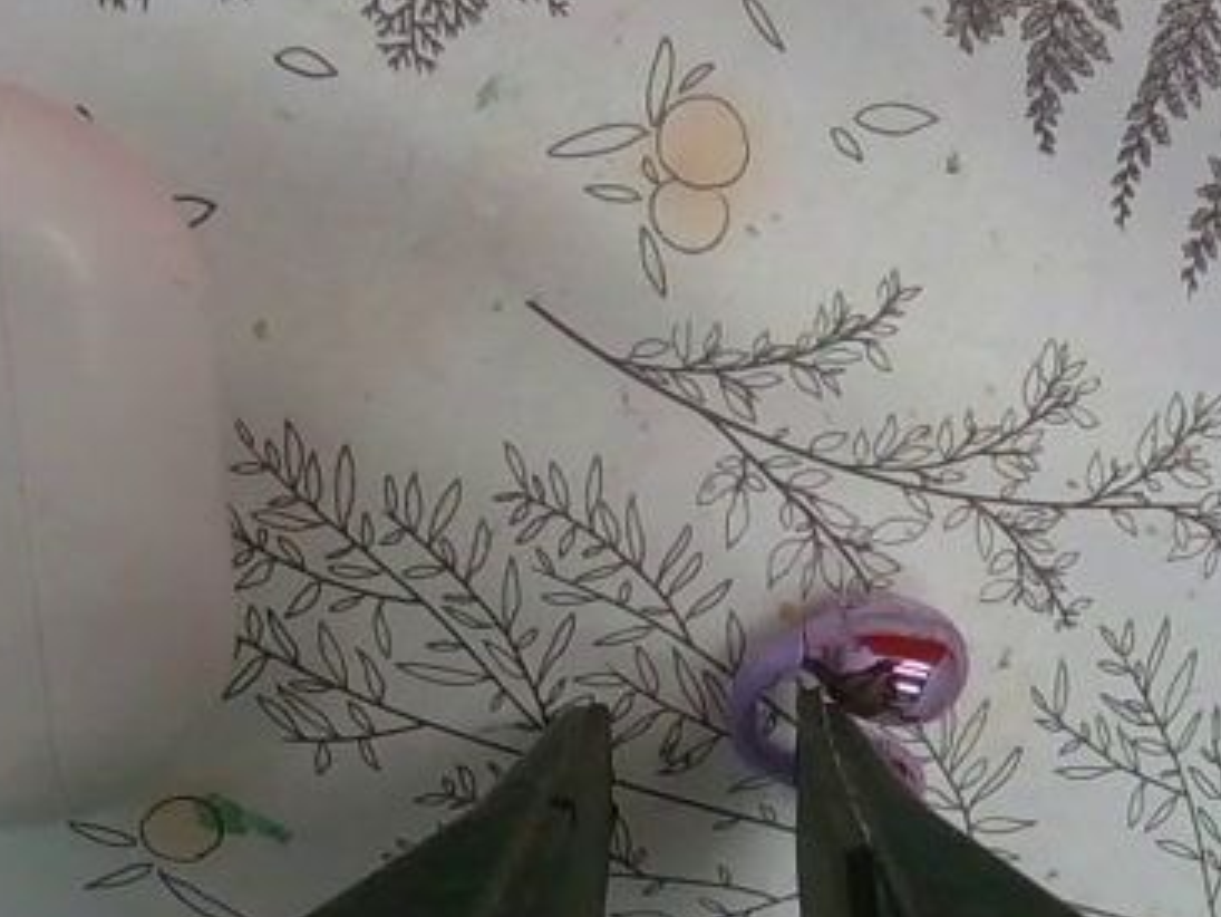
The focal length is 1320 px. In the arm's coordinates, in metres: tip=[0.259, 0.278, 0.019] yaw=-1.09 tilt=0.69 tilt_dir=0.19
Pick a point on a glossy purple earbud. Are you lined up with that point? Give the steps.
Glossy purple earbud: pixel (888, 660)
Where the gripper would land if lowered vertically: (688, 716)
Offset right in the picture ≈ 0.024 m
Offset up in the picture ≈ 0.007 m
Picture right, in the arm's axes = (cos(yaw), sin(yaw)) = (cos(-1.09), sin(-1.09)) = (0.462, -0.887)
Picture up, in the arm's axes = (-sin(yaw), cos(yaw)) = (0.887, 0.462)
Move = offset right · picture right + offset up · picture up = 0.024 · (0.462, -0.887) + 0.007 · (0.887, 0.462) = (0.017, -0.018) m
Target = tip + move = (0.259, 0.278) + (0.017, -0.018) = (0.276, 0.260) m
Distance to move = √(0.017² + (-0.018)²) = 0.025 m
Lined up (within 0.02 m)? 0.025 ≥ 0.02, so no
